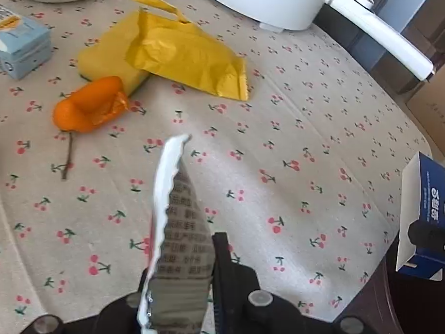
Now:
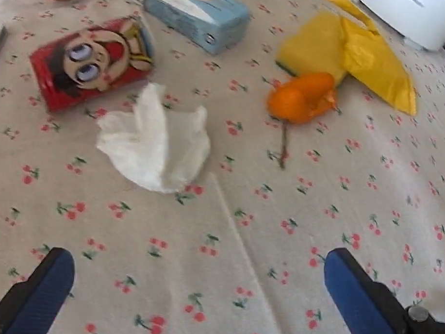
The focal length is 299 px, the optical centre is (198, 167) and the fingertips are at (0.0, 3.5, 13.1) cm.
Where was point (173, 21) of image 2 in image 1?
out of view
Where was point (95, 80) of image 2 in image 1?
out of view
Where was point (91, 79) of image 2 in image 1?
out of view
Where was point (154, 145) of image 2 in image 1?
out of view
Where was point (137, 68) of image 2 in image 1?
out of view
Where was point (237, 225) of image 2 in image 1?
[14, 238]
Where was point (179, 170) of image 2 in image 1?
out of view
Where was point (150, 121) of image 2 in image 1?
out of view
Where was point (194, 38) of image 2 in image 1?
[2, 67]
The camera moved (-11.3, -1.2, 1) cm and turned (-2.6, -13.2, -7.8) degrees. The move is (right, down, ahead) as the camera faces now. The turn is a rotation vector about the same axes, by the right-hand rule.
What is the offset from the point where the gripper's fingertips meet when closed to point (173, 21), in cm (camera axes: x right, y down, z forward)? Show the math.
Same point in image 1: out of view, so can't triangulate
Depth by eye ~ 25.5 cm
Right of the camera ~ -2.3 cm
Down from the camera ~ -13.6 cm
From the fingertips = (right, down, depth) - fingertips = (-2.3, -13.6, 25.5) - (0.0, 3.5, 13.1) = (-2.3, -17.1, 12.4) cm
Between the fingers? no
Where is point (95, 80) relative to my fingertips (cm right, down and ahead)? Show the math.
Same point in image 1: out of view, so can't triangulate
Depth by eye ~ 18.9 cm
Right of the camera ~ -7.0 cm
Down from the camera ~ -5.9 cm
From the fingertips = (right, down, depth) - fingertips = (-7.0, -5.9, 18.9) - (0.0, 3.5, 13.1) = (-7.0, -9.4, 5.8) cm
Between the fingers? no
